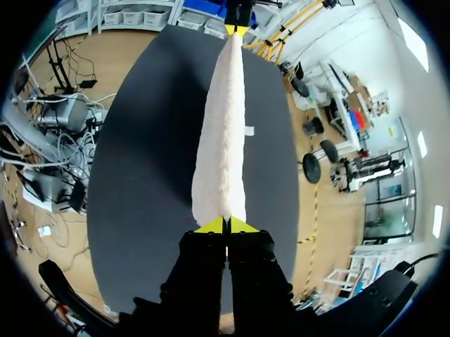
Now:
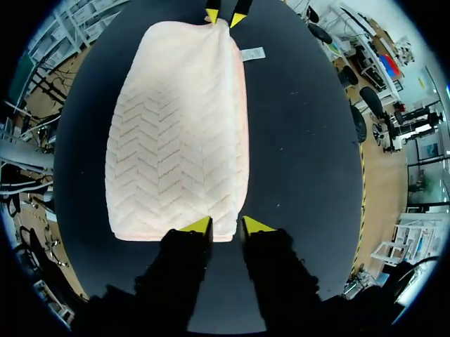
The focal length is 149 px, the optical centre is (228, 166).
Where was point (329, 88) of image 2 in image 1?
[290, 152]
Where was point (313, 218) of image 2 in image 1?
[268, 225]
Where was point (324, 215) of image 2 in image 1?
[274, 224]
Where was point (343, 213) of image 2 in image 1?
[286, 226]
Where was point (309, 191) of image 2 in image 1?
[266, 210]
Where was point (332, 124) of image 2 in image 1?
[286, 175]
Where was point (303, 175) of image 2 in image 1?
[264, 201]
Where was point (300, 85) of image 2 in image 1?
[272, 151]
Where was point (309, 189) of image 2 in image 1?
[267, 209]
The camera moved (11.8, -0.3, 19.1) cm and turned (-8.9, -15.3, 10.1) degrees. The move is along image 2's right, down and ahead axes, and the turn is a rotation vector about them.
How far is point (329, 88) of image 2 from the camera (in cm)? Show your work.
Same point in image 1: (290, 152)
Lens distortion: too large to triangulate
Estimated depth ≈ 25.1 cm
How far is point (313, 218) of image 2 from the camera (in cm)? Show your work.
Same point in image 1: (268, 225)
Lens distortion: too large to triangulate
Estimated depth ≈ 20.9 cm
